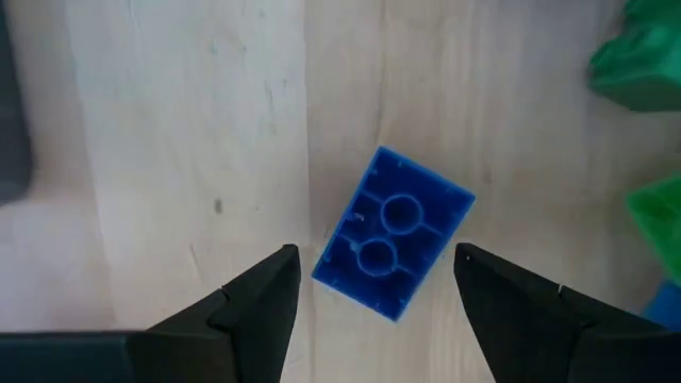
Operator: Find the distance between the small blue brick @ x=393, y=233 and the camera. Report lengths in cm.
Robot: 11.1
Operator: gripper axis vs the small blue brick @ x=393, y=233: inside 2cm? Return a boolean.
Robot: true
